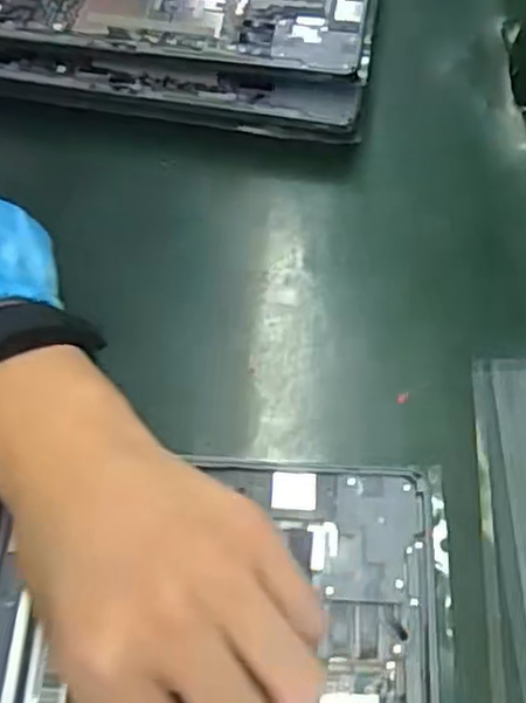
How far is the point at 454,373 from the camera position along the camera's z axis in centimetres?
40.0

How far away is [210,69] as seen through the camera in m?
0.444

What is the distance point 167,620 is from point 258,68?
1.038ft

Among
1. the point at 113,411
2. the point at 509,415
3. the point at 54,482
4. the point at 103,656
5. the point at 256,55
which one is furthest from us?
the point at 256,55

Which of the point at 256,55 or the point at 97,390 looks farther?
the point at 256,55

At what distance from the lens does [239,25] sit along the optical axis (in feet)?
1.469

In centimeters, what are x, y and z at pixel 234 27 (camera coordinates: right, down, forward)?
(-1.6, -18.9, 44.7)

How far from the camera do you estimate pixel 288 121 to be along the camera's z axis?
17.31 inches

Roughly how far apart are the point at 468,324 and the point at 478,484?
0.084 metres

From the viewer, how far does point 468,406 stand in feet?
1.291

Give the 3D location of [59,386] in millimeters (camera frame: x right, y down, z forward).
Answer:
(-76, 12, 301)

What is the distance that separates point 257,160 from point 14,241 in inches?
6.23

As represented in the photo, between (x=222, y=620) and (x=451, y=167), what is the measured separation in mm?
316

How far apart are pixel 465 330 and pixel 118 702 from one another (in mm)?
257

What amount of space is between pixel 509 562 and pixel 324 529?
10.4cm

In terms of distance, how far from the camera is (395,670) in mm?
293

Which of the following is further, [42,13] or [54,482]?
[42,13]

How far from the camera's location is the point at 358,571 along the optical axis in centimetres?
30.5

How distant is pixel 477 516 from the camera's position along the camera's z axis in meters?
0.375

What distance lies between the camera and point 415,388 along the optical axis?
1.305 feet

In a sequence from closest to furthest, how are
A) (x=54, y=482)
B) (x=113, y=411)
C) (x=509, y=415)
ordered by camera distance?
(x=54, y=482) < (x=113, y=411) < (x=509, y=415)

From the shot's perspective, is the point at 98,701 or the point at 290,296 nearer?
the point at 98,701

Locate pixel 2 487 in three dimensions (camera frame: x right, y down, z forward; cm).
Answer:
(-9.1, 4.7, 28.7)
